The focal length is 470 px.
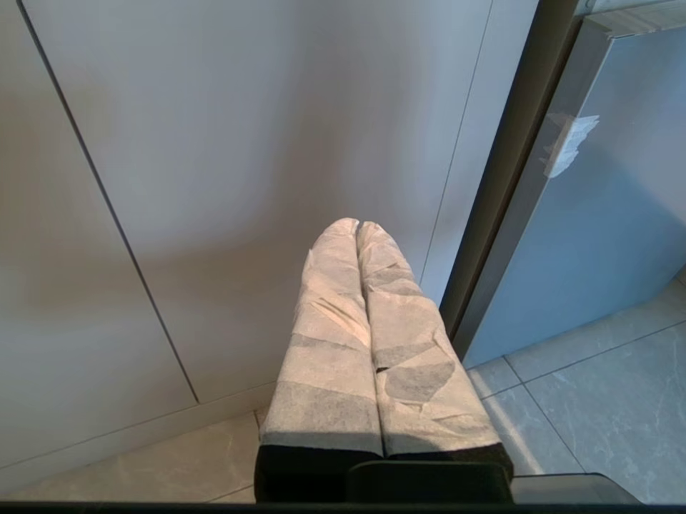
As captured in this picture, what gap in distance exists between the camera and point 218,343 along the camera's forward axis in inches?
30.01

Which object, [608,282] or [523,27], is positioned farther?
[608,282]

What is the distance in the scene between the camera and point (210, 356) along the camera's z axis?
780mm

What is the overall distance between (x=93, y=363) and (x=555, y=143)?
0.711 m

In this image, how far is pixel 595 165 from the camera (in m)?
0.692

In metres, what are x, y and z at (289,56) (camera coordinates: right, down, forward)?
(-0.055, -0.199, 0.465)

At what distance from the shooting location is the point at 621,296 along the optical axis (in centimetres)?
113.8

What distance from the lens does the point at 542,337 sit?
44.71 inches

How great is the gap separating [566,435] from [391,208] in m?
0.693

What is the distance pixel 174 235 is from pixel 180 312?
0.151 metres

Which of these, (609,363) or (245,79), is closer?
(245,79)

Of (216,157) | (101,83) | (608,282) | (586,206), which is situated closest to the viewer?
(101,83)

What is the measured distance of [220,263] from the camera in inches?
24.75

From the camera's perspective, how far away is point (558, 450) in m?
1.012

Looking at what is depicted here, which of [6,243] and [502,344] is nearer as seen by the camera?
[6,243]

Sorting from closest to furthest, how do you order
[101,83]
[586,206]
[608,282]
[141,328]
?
[101,83] < [141,328] < [586,206] < [608,282]

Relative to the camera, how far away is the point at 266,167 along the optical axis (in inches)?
21.66

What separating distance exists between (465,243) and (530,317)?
0.835 feet

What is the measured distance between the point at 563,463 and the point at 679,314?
0.565m

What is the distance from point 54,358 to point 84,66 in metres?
0.419

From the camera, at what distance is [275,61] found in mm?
462

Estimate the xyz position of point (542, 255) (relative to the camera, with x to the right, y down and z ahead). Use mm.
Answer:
(338, -2, 831)

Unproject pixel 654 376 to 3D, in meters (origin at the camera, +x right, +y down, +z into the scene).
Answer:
(0.722, 0.279, 1.140)
